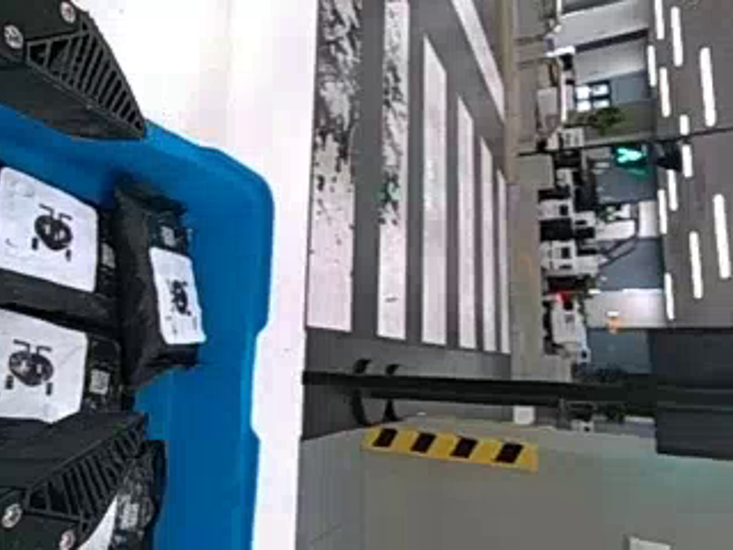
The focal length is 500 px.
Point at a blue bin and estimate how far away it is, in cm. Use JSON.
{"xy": [195, 402], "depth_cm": 38.7}
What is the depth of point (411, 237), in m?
3.20
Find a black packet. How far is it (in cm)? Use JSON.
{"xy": [26, 260], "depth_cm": 26.1}
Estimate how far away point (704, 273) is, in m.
5.75
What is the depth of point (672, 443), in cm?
129.0
